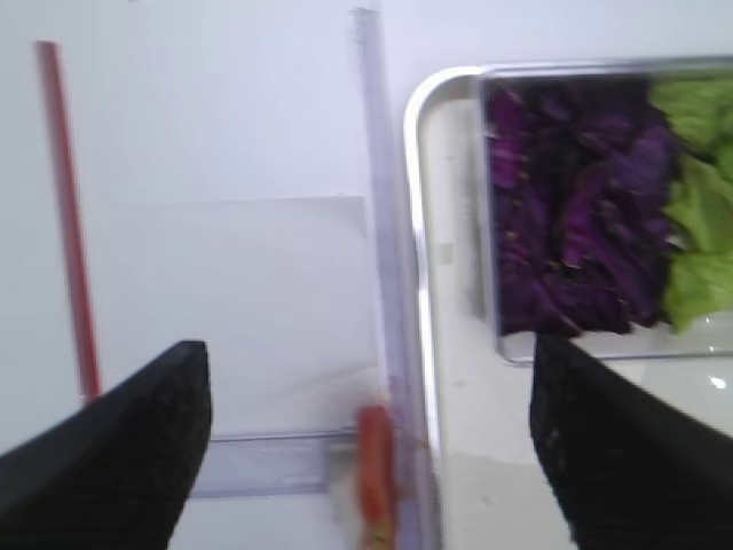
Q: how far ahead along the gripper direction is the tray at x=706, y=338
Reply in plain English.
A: 16.4 cm along the approach axis.
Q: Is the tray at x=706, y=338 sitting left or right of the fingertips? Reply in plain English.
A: From what I can see, right.
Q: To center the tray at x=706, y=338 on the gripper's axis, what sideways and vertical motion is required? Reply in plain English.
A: The gripper should go 18.4 cm right and 8.7 cm down.
